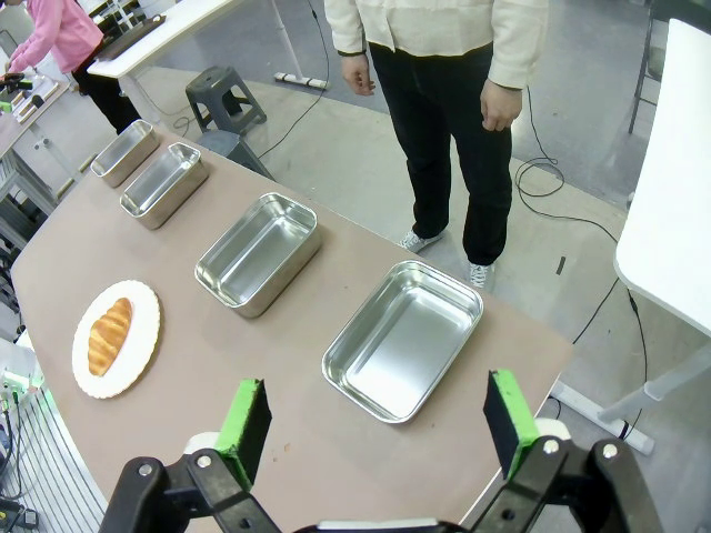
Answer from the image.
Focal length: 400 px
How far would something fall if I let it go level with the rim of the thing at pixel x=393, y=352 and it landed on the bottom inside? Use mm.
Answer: around 50 mm
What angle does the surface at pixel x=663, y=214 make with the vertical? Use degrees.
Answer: around 89°
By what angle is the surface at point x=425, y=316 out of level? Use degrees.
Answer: around 2°
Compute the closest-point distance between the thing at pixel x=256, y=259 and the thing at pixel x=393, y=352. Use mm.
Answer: around 126 mm
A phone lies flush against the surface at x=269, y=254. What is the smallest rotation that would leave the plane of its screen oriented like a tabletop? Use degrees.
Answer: around 0°
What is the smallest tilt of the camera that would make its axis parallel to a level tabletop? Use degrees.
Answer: around 56°
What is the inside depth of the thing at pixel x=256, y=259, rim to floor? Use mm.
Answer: around 53 mm
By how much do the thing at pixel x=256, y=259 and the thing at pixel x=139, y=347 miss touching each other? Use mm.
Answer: around 98 mm
